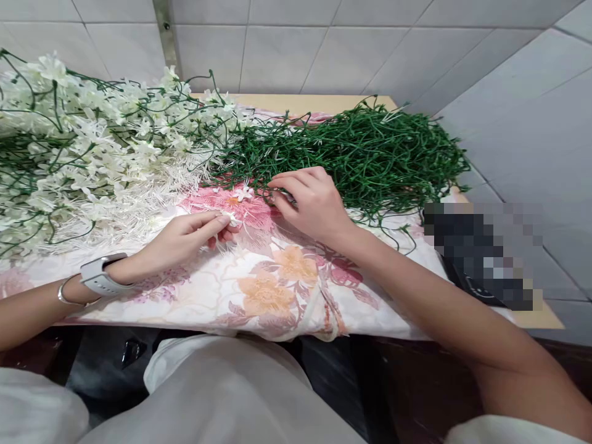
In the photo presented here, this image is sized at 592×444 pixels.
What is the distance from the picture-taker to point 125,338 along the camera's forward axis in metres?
0.38

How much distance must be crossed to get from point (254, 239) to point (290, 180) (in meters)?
0.11

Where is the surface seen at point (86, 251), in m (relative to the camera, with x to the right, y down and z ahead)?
(-0.259, 0.052, 0.171)

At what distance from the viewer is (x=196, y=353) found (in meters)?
0.29

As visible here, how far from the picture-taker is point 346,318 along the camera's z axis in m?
0.26

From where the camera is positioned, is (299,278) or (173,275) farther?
(299,278)

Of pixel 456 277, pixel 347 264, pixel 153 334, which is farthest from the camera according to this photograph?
pixel 153 334

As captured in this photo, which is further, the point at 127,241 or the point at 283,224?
the point at 283,224

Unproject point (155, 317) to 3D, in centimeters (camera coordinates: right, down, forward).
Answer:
(-15.2, 14.7, 17.9)

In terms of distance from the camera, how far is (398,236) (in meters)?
0.35

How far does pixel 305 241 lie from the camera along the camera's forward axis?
0.963 ft

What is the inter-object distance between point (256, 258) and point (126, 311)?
178 mm

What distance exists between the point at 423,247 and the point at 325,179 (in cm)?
19.9

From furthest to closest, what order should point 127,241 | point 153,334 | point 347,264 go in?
point 153,334 > point 347,264 > point 127,241

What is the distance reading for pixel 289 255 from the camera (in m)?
0.27

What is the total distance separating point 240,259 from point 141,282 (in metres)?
0.13

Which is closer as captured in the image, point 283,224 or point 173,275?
point 173,275

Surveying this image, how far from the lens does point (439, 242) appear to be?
385 millimetres

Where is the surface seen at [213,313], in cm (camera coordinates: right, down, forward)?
(-9.0, 14.0, 20.5)

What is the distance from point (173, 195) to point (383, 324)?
34.2 cm

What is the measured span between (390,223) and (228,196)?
0.805ft

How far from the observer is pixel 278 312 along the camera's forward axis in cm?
23.3

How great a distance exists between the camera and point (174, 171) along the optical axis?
244 mm
